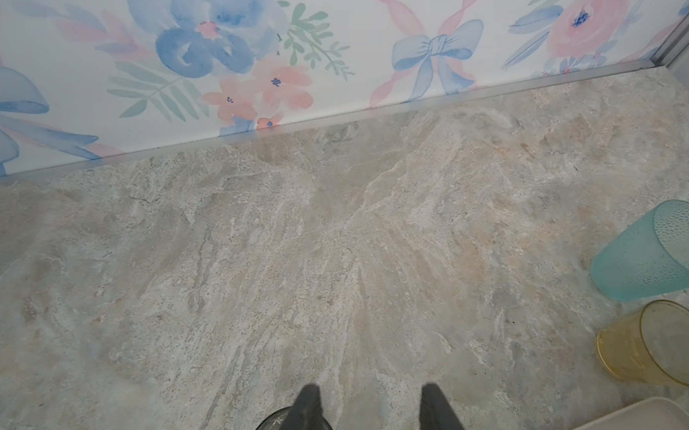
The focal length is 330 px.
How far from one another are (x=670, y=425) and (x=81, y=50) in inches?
28.84

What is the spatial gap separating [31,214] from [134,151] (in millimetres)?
133

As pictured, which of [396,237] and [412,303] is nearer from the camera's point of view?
[412,303]

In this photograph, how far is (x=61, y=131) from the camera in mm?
459

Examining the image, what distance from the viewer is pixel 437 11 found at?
442 mm

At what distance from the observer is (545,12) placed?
0.48m

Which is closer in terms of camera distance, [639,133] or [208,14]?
[208,14]

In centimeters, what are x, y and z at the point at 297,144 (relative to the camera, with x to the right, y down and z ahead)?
(-6.6, -9.6, 49.4)

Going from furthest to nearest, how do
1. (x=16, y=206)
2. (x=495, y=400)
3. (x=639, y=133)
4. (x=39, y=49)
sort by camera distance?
1. (x=639, y=133)
2. (x=16, y=206)
3. (x=39, y=49)
4. (x=495, y=400)

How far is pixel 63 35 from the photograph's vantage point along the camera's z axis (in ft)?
1.21

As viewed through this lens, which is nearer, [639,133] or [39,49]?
[39,49]

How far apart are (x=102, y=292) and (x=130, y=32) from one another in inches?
10.64

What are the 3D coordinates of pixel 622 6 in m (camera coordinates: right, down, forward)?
(0.462, -0.325, 0.507)

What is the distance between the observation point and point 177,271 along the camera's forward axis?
412 mm

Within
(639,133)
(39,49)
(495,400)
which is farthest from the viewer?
(639,133)

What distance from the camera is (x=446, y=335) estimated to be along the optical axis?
37.5 cm

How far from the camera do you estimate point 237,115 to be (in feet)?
1.64

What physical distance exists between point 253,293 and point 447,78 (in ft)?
1.42

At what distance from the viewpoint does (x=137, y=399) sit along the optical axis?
35.5 cm

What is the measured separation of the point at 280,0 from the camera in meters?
0.39

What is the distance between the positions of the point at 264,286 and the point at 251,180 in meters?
0.14

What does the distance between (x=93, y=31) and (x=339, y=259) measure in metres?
0.35

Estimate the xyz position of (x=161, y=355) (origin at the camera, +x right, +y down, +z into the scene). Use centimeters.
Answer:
(-18.9, 13.7, 37.3)
